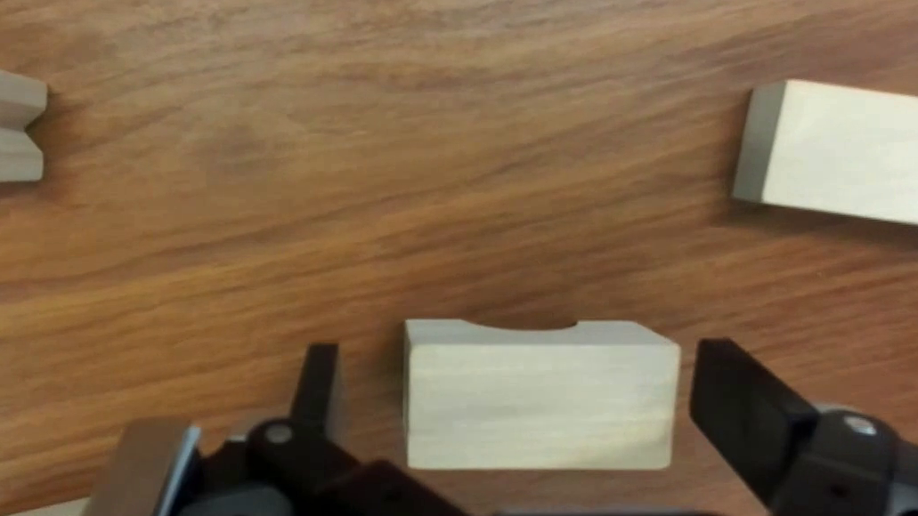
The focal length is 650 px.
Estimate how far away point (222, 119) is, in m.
0.172
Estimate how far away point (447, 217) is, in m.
0.178
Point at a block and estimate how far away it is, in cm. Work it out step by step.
Position in the image: (540, 407)
Edges: (402, 395), (677, 395)
Apparent size = 677 - 402 = 275 px
Real size ≈ 6.4 cm
Distance = focal length × real size / apparent size = 650 × 6.4 / 275 = 15.1 cm
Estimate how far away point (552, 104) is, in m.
0.173
